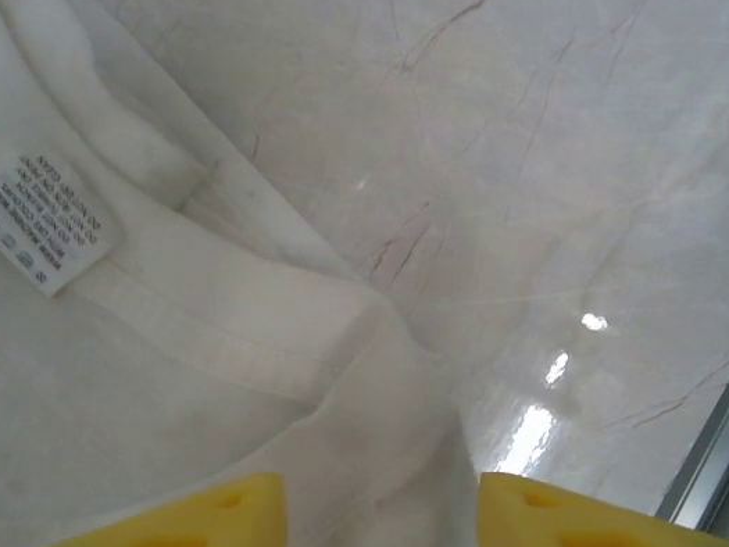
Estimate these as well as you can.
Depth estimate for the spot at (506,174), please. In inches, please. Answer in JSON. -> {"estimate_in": 5.9}
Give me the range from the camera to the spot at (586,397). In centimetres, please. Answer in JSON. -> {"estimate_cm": 14.2}
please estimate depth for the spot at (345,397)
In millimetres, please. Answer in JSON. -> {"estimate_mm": 134}
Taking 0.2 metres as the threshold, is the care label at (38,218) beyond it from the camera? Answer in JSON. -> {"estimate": false}
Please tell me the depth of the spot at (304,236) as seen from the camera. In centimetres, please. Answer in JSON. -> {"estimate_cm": 14.5}
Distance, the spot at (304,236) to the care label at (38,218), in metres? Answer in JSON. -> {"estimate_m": 0.068}
